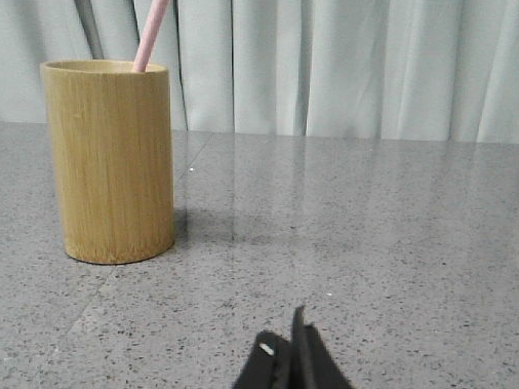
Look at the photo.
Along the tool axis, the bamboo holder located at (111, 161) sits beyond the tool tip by 22.5 centimetres.
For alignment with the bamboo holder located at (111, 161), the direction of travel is left.
